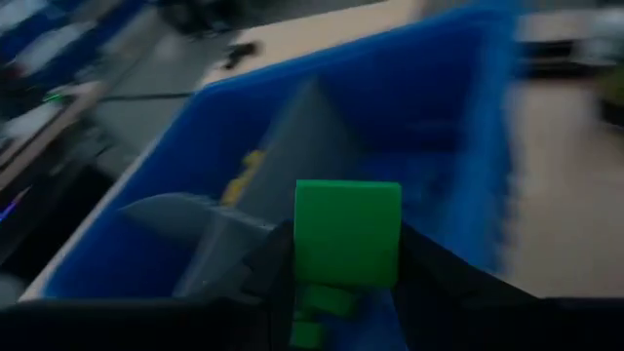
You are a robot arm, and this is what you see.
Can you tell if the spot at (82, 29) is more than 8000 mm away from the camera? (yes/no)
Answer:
no
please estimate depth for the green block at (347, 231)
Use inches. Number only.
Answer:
3.5
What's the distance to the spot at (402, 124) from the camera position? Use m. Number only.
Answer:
0.441
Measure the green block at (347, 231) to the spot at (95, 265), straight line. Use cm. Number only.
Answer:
54.3
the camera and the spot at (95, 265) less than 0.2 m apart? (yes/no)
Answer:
no
